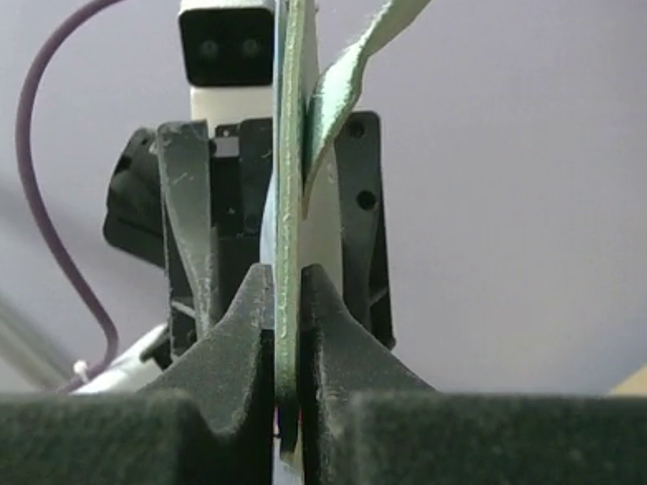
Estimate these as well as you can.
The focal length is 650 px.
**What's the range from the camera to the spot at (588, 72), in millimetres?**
Maybe 599 mm.

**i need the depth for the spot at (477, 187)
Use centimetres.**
64.8 cm or so.

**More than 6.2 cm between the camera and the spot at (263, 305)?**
Yes

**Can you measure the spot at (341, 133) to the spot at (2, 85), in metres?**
About 0.523 m apart.

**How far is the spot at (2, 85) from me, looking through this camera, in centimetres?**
It's about 64.8 cm away.

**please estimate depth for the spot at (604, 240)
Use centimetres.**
The depth is 64.9 cm.

